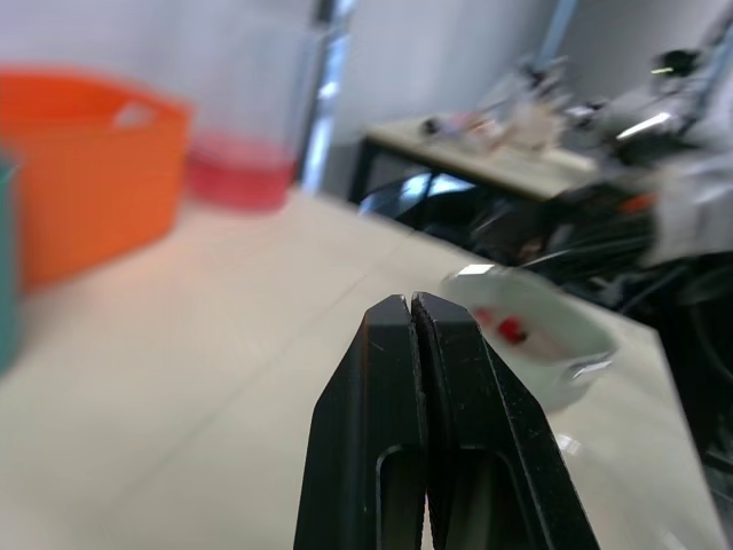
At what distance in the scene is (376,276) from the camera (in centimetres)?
58.6

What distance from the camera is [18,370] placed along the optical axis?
319 mm

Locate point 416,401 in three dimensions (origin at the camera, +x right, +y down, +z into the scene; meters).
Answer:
(0.007, 0.018, 0.062)

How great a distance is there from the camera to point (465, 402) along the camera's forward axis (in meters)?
0.06

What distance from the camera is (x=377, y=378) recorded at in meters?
0.06

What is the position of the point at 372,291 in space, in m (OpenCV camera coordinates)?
(0.005, 0.022, 0.545)

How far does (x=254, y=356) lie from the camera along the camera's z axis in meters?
0.40

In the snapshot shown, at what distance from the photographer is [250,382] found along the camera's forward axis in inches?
14.54

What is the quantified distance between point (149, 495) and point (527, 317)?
0.41 meters

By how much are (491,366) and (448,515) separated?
0.86 inches

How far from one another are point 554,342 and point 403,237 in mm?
329

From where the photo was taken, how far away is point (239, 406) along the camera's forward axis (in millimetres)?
344

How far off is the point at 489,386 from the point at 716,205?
30.6 centimetres

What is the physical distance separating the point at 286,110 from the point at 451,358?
60.6 cm

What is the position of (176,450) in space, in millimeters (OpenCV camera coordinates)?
(-128, 118, 298)

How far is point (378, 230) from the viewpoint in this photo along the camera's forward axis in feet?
2.45

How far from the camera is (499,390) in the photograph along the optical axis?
0.07m
